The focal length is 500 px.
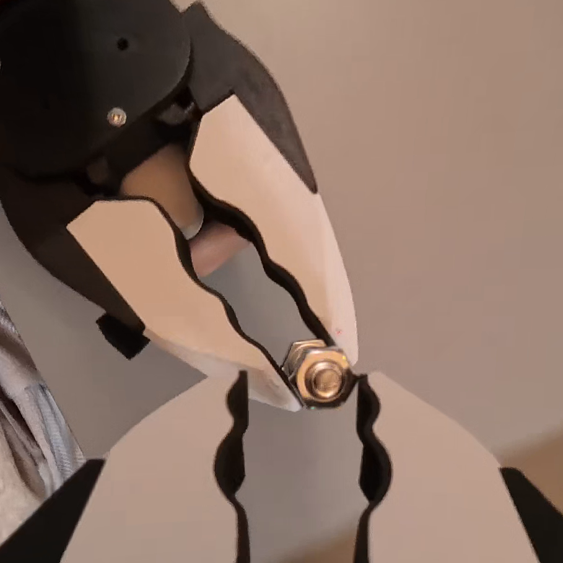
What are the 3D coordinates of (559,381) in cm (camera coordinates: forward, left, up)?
(30.0, -17.6, -6.4)

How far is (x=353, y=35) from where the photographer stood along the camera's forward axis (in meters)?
0.315

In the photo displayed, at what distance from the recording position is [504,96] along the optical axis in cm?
31.3

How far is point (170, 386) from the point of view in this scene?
0.977 feet

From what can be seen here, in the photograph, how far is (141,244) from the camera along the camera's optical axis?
0.167m

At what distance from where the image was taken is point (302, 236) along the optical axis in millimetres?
167

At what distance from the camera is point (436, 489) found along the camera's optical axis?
0.081 meters

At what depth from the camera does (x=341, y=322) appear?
0.535 ft

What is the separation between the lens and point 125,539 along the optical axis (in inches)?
2.82

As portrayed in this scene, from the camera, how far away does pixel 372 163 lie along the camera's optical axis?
31.0 centimetres
